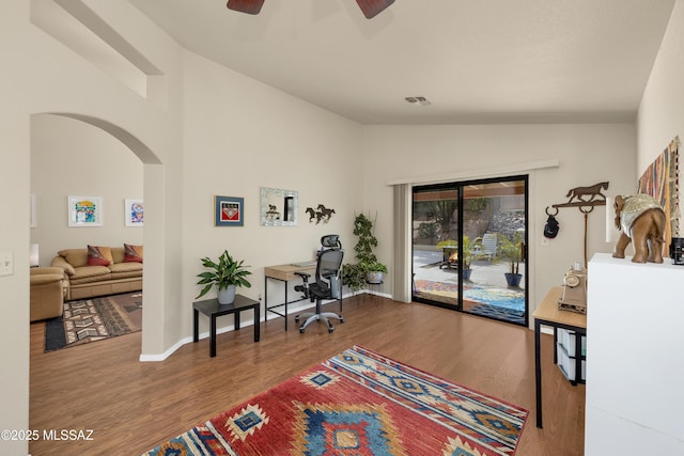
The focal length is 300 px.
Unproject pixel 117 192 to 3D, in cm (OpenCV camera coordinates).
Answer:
(-490, -77, 645)

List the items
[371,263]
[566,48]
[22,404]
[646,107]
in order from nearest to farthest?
[22,404] → [566,48] → [646,107] → [371,263]

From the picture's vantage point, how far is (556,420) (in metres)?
2.10

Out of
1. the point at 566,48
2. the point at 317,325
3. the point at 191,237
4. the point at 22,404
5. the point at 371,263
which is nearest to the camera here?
the point at 22,404

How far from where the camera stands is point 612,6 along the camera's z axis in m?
1.66

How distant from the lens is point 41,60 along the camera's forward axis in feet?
5.69

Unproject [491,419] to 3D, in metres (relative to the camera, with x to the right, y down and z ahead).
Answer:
(1.06, 1.35, 2.10)

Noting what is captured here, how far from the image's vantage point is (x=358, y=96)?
398 cm

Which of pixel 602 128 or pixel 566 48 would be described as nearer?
pixel 566 48

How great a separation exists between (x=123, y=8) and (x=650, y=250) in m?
3.83

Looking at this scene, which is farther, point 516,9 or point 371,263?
point 371,263

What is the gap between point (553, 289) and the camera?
2.87 m

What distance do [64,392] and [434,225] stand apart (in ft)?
15.8

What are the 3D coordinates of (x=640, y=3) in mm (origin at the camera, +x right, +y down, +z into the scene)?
(1628, -1223, 1615)

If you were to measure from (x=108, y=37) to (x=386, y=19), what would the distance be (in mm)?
2302

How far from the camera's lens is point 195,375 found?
268cm

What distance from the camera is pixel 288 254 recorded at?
448 centimetres

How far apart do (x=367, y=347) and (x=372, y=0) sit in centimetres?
306

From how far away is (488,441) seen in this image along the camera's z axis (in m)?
1.88

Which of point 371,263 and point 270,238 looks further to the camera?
point 371,263

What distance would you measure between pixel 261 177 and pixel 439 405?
3.32 meters

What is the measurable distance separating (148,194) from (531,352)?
4.31m

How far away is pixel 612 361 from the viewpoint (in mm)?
1168
